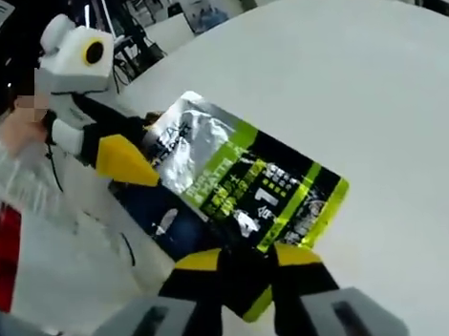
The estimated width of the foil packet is 7 cm.
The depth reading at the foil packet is 13 cm.
